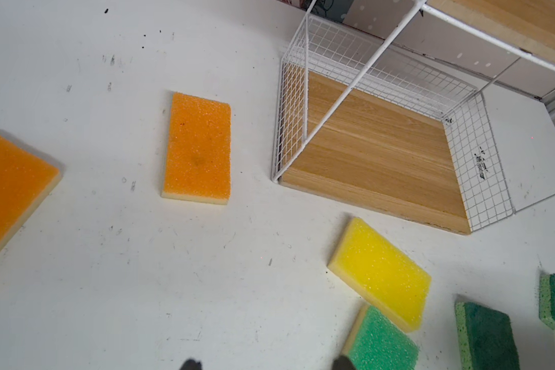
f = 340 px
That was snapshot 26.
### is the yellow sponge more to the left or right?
right

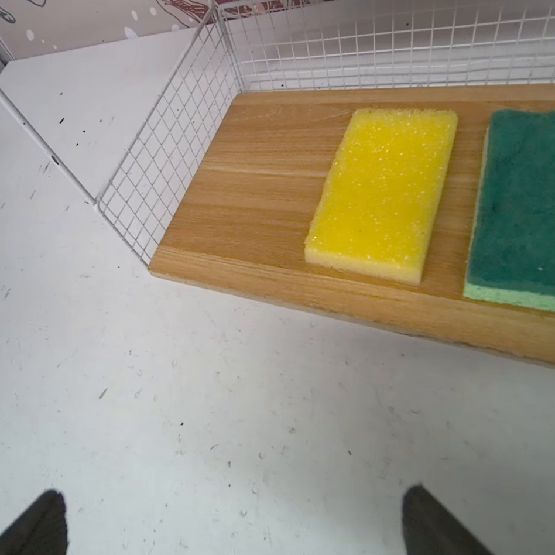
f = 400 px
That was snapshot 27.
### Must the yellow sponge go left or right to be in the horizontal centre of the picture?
left

